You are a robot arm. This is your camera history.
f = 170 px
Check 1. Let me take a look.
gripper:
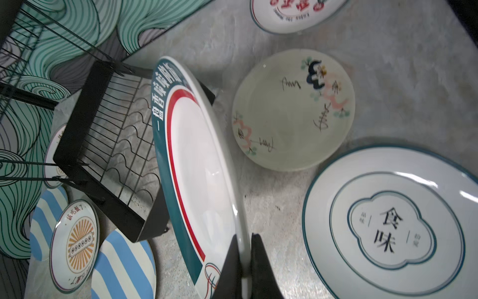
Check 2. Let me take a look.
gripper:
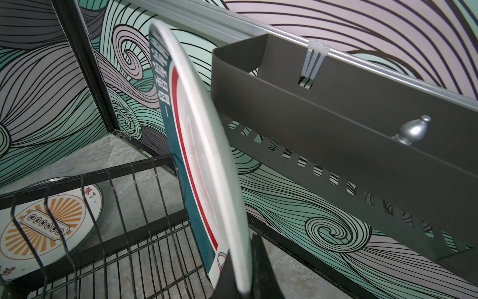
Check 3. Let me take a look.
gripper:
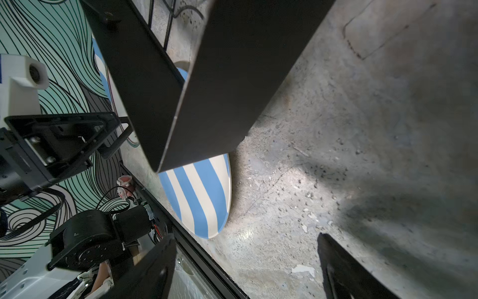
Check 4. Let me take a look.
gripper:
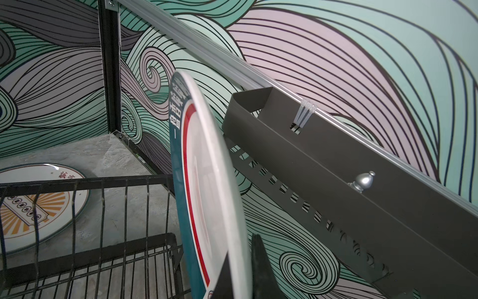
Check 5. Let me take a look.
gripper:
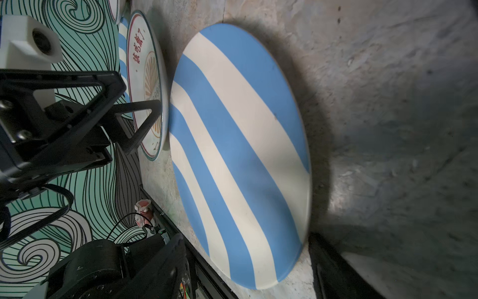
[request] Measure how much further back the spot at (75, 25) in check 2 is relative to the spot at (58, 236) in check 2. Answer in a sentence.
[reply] The spot at (75, 25) in check 2 is more remote from the camera than the spot at (58, 236) in check 2 by 5.9 cm.
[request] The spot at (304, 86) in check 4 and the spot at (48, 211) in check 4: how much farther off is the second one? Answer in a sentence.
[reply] With the spot at (304, 86) in check 4 set to zero depth, the spot at (48, 211) in check 4 sits at 8.2 cm.
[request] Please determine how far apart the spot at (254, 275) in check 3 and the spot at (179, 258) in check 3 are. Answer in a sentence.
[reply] The vector from the spot at (254, 275) in check 3 to the spot at (179, 258) in check 3 has a length of 20.9 cm.
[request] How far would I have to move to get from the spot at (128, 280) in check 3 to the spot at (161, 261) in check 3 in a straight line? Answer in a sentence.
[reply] The straight-line distance between the spot at (128, 280) in check 3 and the spot at (161, 261) in check 3 is 1.6 cm.
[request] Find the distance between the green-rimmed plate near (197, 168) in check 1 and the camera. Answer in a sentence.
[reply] The range from the camera to the green-rimmed plate near (197, 168) in check 1 is 16.2 cm.
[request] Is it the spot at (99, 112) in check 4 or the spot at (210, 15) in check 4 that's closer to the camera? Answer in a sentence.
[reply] Of the spot at (99, 112) in check 4 and the spot at (210, 15) in check 4, the lower depth value goes to the spot at (210, 15) in check 4.
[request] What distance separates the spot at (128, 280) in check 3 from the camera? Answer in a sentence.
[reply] The spot at (128, 280) in check 3 lies at roughly 6.5 cm from the camera.
